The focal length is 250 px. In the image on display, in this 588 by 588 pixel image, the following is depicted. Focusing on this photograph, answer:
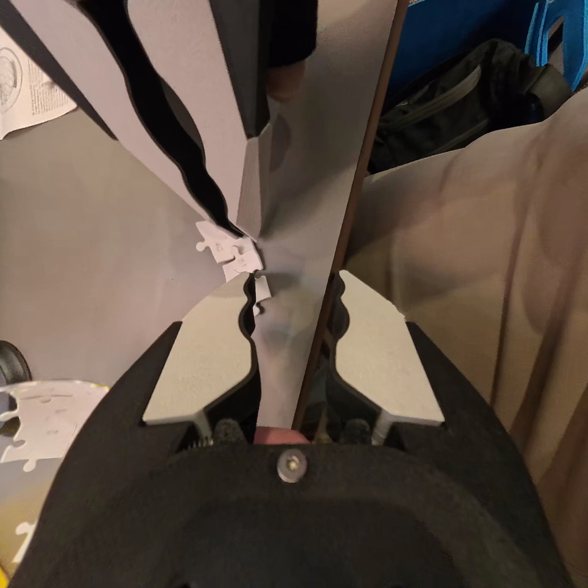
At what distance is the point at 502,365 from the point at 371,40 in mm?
182

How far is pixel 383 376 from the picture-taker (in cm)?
7.1

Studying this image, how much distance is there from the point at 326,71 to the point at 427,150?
18.99 inches

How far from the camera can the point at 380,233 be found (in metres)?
0.175

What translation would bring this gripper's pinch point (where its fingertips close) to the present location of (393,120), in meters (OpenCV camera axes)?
(0.201, -0.341, 0.358)

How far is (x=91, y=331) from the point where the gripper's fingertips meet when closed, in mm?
173

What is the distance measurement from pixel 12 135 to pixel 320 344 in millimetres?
326

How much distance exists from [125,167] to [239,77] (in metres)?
0.158

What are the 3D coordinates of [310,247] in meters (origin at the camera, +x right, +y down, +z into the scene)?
(0.009, -0.025, 0.136)

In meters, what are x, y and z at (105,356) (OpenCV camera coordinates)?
(-0.145, 0.048, 0.190)

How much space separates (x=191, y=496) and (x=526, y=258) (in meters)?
0.169

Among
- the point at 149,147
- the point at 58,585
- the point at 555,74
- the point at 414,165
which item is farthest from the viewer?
the point at 555,74

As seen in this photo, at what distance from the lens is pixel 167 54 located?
67 mm

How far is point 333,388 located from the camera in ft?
0.232

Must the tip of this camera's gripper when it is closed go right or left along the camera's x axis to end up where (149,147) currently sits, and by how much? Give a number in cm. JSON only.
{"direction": "left", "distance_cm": 5.7}

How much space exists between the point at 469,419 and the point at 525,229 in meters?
0.121

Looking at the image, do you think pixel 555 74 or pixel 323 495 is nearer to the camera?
pixel 323 495

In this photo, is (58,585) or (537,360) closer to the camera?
(58,585)

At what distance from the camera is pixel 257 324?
0.484 feet

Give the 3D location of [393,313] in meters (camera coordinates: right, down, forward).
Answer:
(0.038, 0.008, 0.095)

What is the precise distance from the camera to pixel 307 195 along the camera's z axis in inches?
5.33

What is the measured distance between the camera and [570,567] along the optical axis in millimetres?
107

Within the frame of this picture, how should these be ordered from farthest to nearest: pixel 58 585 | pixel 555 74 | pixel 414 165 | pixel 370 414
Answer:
1. pixel 555 74
2. pixel 414 165
3. pixel 370 414
4. pixel 58 585

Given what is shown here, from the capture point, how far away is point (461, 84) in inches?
17.57

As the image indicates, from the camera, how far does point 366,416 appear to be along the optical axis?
0.213 ft

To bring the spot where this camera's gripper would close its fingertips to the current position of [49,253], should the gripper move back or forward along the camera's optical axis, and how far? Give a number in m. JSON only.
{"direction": "forward", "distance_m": 0.065}
